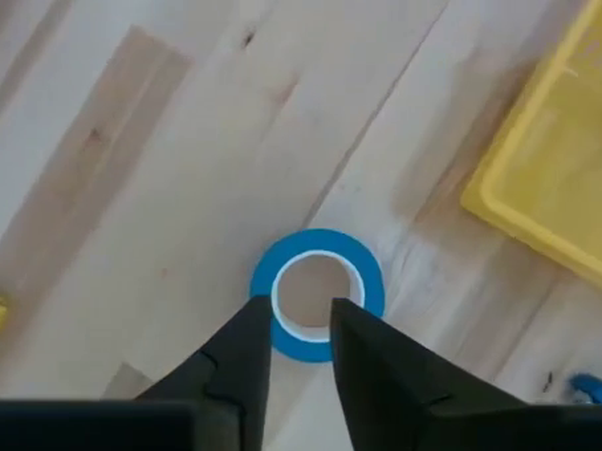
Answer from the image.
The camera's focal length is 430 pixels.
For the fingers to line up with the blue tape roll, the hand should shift 0.8 cm right.
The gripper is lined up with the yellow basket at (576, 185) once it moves 14.9 cm right and 0.7 cm up.
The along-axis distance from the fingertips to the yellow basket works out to 11.6 cm.
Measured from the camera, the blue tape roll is 18.9 cm away.
